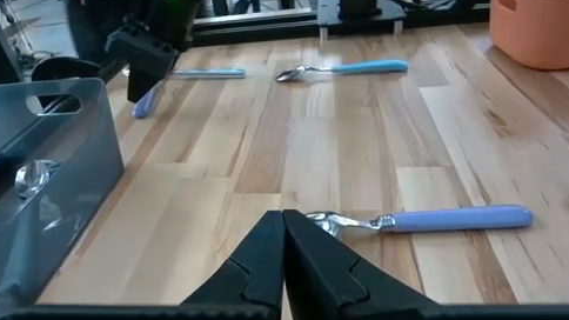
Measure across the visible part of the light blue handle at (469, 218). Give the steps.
Actual size ≈ 8.3 cm
Opposite edges: (395, 223), (532, 214)
Size in the image = √((532 - 395)² + (223 - 214)²) = 137 px
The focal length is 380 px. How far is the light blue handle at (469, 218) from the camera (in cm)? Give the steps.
Depth = focal length · actual size / size in the image = 380 · 8.3 / 137 = 23.0 cm
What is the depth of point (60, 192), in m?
0.261
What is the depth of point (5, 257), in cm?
21.7
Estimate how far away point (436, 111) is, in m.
0.361
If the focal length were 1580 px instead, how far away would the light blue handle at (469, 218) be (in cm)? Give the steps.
Depth = focal length · actual size / size in the image = 1580 · 8.3 / 137 = 95.7 cm
